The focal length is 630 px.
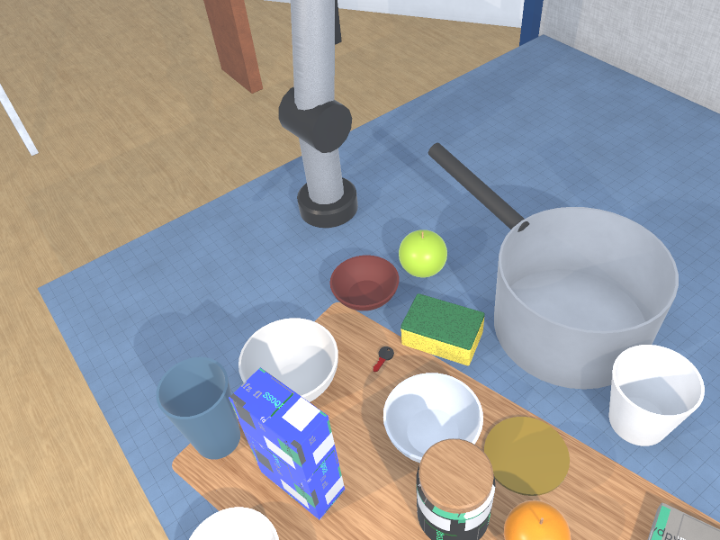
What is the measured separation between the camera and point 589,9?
3.973 feet

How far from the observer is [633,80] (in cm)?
118.9

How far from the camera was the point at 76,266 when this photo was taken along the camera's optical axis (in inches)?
91.22

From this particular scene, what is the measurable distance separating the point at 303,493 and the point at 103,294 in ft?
1.520

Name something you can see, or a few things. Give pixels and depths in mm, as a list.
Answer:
- cup (193, 398): 728 mm
- bowl (431, 413): 747 mm

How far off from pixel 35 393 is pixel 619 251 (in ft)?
5.898

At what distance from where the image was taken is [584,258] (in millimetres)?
859

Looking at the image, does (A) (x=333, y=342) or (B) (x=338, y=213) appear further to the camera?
(B) (x=338, y=213)

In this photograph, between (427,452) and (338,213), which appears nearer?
(427,452)

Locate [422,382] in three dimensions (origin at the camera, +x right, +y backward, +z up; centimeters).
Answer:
(7.4, -74.5, -13.2)

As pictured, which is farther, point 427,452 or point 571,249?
point 571,249

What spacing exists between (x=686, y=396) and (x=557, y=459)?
0.500 ft

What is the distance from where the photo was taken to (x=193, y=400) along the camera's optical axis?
2.389ft

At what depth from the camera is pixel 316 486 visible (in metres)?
0.629

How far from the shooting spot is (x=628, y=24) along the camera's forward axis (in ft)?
3.801

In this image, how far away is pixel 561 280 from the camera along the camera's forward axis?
0.869 meters

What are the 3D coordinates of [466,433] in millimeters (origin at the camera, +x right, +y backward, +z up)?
(121, -717, -185)

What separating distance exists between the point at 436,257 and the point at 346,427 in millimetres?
259
